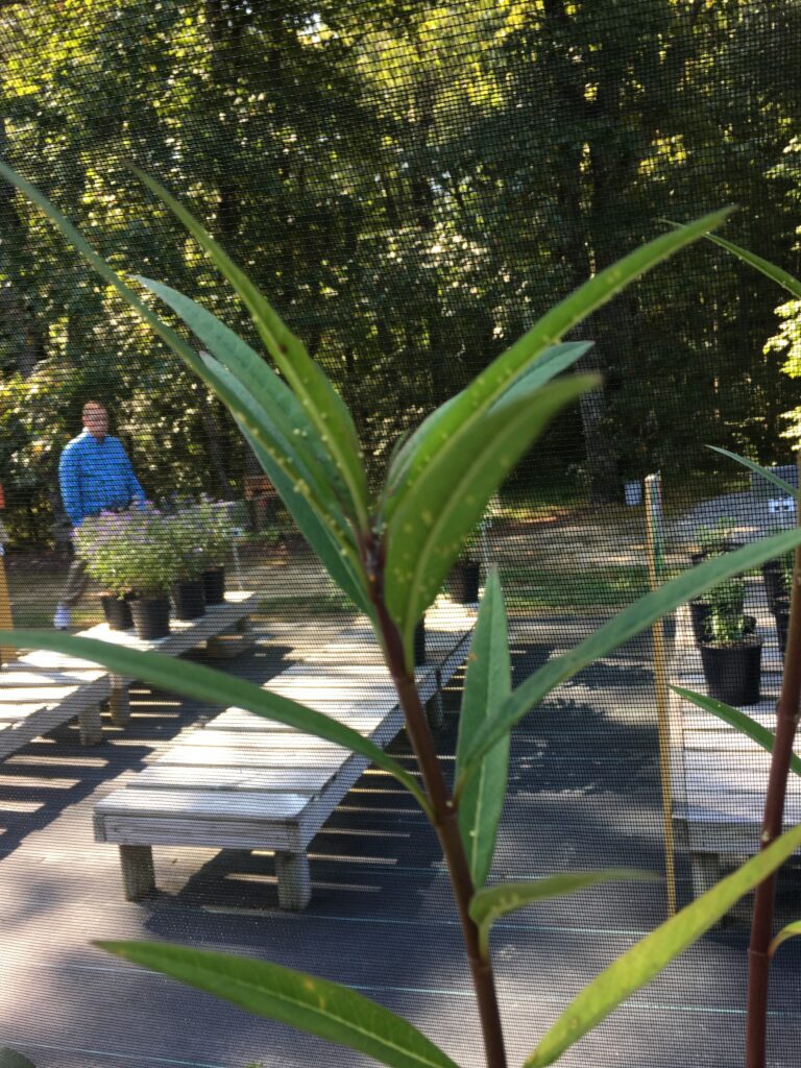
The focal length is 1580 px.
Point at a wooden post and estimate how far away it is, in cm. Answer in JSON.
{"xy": [661, 673], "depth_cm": 502.3}
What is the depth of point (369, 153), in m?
4.637
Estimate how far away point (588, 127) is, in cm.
447.7
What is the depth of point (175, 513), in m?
5.117
